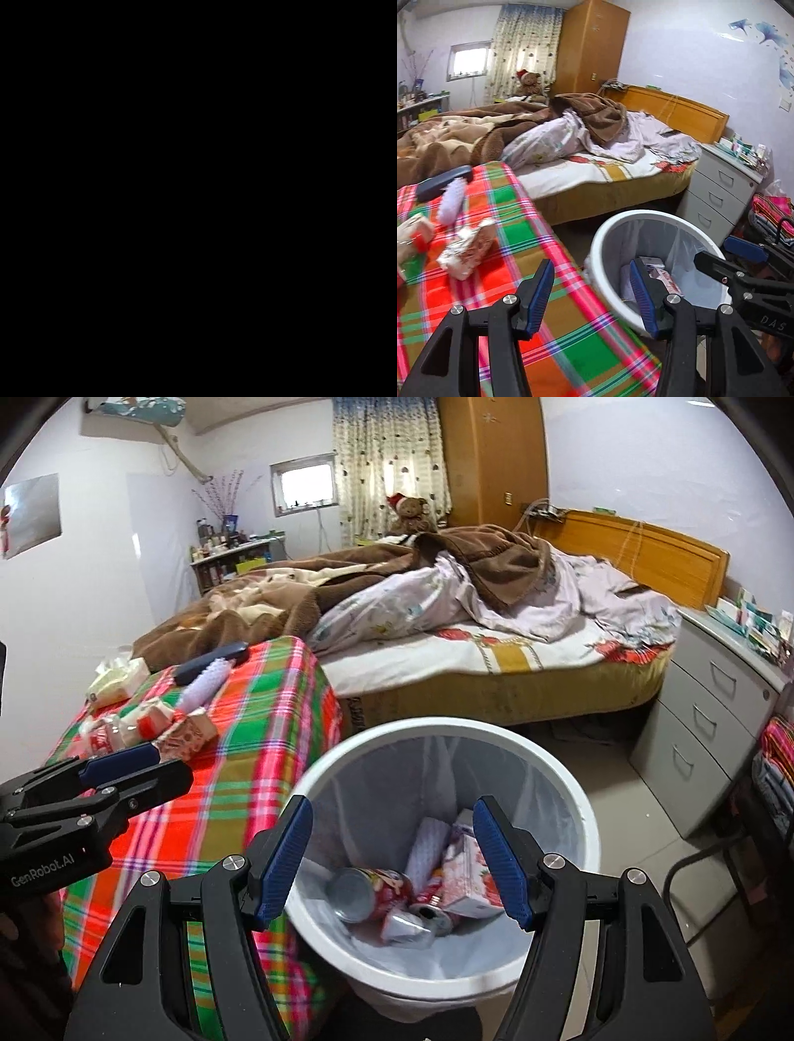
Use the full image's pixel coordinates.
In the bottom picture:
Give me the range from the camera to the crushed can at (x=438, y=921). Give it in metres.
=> 0.239 metres.
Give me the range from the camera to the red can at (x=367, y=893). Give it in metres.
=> 0.226 metres.
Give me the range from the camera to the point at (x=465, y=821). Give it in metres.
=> 0.307 metres.
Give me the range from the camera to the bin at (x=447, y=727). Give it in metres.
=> 0.286 metres.
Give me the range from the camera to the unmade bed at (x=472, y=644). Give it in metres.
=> 0.671 metres.
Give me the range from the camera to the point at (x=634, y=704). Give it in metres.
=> 0.669 metres.
